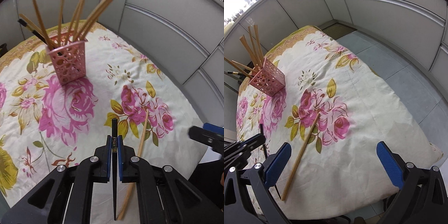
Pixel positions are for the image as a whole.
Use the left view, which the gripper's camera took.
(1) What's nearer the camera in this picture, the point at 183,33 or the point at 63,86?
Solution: the point at 63,86
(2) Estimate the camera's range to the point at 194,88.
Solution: 53.4 centimeters
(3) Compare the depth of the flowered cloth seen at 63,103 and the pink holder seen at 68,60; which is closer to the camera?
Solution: the pink holder
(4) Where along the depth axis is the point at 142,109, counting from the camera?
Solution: 22.7 centimeters
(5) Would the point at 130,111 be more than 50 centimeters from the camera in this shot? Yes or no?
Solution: no
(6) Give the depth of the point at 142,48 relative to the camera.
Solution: 72.2 centimeters
